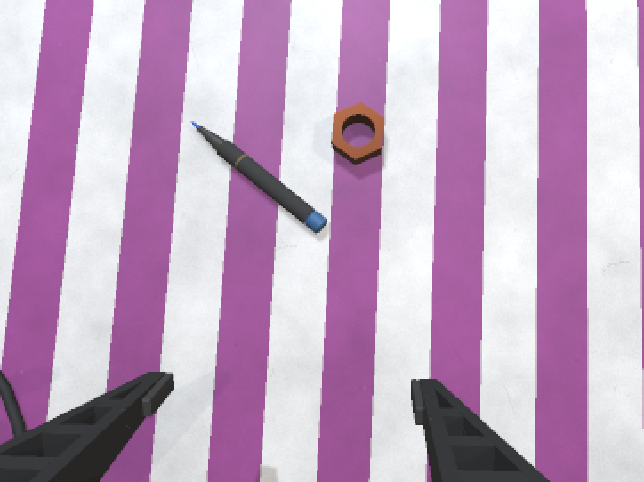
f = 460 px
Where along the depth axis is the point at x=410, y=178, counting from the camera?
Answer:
about 235 millimeters
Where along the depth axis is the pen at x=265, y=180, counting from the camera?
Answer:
about 232 millimeters
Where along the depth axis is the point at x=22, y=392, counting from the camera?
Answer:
about 246 millimeters
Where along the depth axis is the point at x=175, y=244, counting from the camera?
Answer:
about 244 millimeters
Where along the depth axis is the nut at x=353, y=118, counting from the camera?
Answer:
about 231 millimeters
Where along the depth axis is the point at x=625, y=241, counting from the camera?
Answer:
about 224 millimeters
